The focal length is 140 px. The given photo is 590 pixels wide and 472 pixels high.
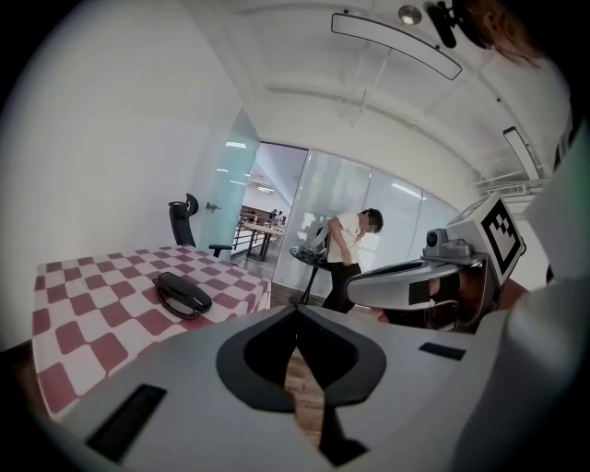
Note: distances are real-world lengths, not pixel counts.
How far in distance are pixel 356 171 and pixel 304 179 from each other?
883mm

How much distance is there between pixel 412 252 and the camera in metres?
2.07

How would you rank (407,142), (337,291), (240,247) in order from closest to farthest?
(337,291), (407,142), (240,247)

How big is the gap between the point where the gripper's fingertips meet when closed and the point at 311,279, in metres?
1.90

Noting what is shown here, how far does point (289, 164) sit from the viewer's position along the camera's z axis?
234.9 centimetres

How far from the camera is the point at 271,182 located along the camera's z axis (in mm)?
2493

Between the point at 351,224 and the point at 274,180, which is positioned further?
the point at 274,180

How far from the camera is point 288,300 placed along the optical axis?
1958mm

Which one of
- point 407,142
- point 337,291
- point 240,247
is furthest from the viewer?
point 240,247

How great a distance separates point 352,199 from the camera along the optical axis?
2.15 meters

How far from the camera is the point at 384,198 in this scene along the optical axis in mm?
2086

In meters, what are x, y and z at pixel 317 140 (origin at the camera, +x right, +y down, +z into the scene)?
(0.397, -1.638, 2.069)

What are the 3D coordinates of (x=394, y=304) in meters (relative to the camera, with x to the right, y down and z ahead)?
(0.087, 0.059, 0.099)

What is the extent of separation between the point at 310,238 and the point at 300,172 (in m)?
1.18

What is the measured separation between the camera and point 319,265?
1527 mm

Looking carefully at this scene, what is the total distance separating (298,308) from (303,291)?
2.43 metres

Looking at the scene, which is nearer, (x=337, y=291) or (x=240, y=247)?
(x=337, y=291)

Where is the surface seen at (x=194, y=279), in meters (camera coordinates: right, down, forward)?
(-0.381, 0.164, 0.458)

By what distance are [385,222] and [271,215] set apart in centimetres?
221.6

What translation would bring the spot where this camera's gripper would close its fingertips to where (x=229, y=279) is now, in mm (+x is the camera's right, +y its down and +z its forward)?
(-288, 131, 446)

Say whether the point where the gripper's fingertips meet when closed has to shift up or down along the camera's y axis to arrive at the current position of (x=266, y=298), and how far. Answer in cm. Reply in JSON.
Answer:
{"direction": "down", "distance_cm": 25.9}

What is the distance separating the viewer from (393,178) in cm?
203.3

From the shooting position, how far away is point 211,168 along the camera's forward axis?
140.9 cm

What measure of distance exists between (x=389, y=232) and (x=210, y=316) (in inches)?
102.87

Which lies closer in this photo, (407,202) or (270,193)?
(407,202)

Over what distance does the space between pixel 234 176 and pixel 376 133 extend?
2.55m

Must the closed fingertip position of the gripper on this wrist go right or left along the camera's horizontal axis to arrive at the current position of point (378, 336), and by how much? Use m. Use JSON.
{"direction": "right", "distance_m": 0.032}
